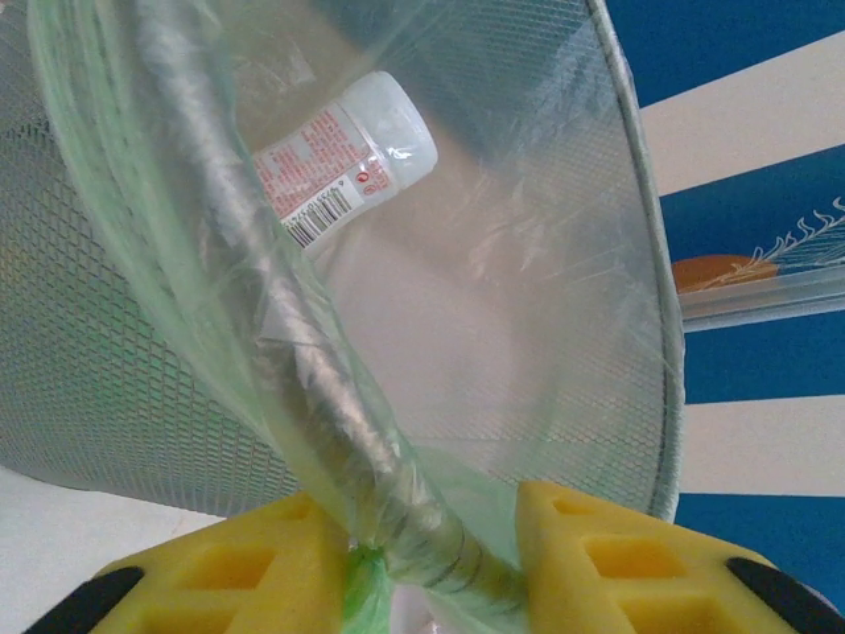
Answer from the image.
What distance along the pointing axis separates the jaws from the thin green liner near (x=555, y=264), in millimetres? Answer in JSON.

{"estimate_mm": 188}

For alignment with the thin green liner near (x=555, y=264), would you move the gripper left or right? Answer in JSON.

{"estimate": "right"}

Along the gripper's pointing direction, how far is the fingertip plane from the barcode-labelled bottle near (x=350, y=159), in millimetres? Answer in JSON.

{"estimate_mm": 159}

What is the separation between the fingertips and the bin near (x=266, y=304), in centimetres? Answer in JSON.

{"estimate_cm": 5.3}

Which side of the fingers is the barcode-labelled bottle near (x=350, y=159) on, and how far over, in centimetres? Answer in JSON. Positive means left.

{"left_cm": 3.4}

